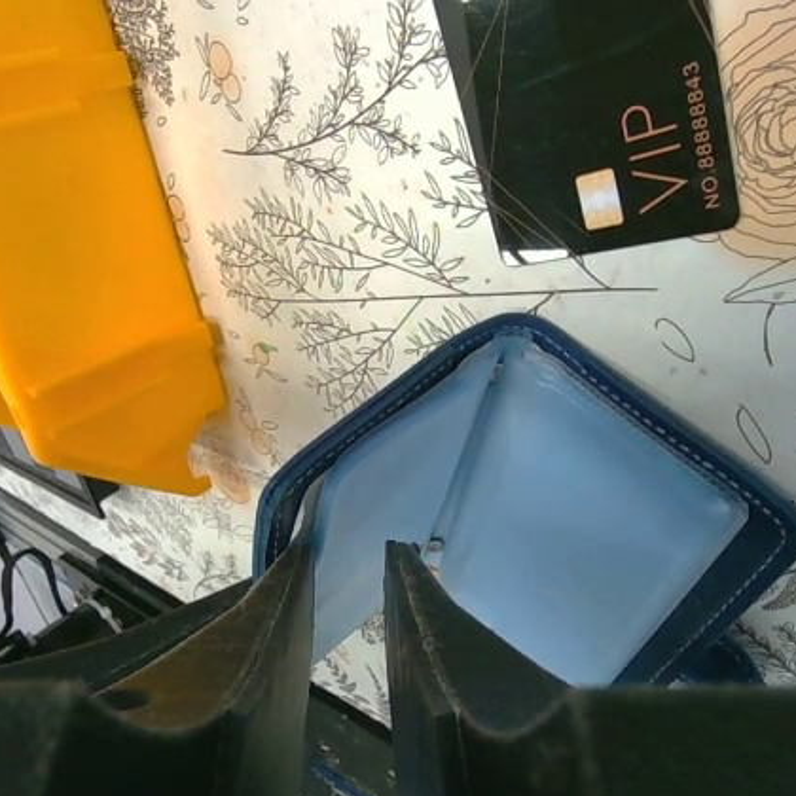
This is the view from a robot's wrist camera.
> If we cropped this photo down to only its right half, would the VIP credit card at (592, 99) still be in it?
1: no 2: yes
2
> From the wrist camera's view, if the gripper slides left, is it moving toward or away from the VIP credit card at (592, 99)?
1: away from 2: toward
1
